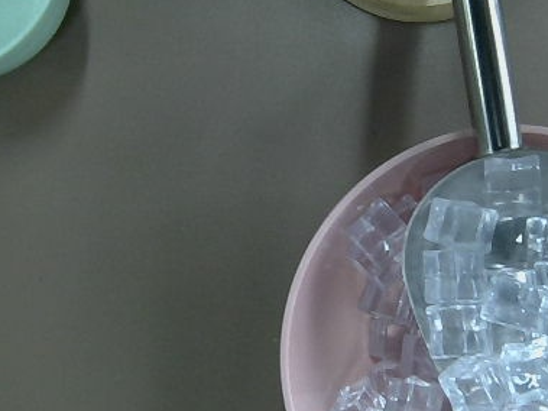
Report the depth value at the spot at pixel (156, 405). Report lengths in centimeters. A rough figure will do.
38 centimeters
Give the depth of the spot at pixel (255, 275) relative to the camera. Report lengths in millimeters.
385 millimeters
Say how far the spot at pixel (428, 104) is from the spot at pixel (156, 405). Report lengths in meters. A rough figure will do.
0.23 meters
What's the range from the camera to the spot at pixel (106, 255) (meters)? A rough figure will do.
0.40 meters
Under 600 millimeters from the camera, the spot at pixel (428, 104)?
yes
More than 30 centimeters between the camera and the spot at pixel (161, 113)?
yes
